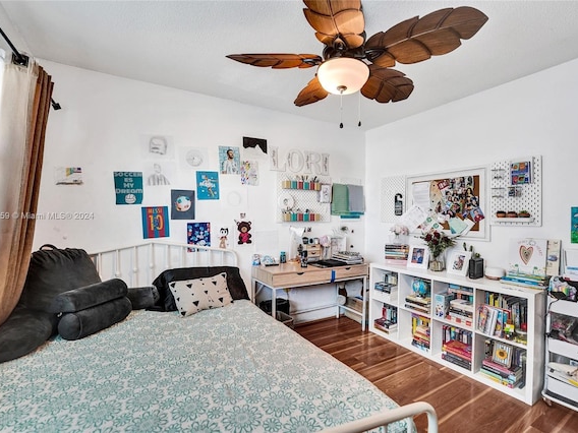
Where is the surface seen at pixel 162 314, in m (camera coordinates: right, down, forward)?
(-0.92, 0.71, 2.06)

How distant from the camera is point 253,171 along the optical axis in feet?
9.65

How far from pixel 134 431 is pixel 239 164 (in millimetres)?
2289

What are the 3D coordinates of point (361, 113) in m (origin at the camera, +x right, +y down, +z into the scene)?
(0.79, -1.12, 3.07)

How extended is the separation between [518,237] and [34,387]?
318cm

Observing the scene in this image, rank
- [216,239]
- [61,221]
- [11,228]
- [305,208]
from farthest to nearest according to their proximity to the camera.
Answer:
1. [305,208]
2. [216,239]
3. [61,221]
4. [11,228]

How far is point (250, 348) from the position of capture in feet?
5.11

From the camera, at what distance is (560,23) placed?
1.65 m

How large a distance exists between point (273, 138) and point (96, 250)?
1.94m

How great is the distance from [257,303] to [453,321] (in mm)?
1797

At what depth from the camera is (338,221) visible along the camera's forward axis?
3480mm

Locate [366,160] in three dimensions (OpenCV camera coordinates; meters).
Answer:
(1.02, -0.74, 3.70)

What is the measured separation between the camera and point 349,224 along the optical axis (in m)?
3.56

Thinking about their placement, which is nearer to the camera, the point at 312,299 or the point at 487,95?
the point at 487,95

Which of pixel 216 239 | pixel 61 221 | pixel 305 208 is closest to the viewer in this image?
pixel 61 221

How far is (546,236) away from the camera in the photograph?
84.4 inches

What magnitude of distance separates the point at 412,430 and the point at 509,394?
1.66m

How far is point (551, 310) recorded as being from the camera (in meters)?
1.90

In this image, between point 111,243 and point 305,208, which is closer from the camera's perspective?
point 111,243

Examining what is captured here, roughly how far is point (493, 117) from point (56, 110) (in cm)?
354

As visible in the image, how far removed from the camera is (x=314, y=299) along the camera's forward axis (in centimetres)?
334

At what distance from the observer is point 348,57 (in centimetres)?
128
